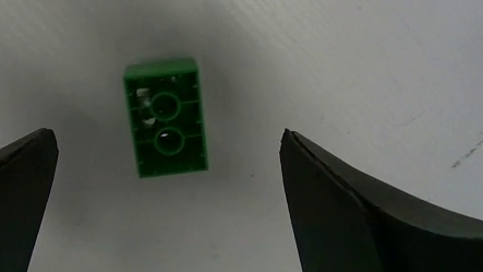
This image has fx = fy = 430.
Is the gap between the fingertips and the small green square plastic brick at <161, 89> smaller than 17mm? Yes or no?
No
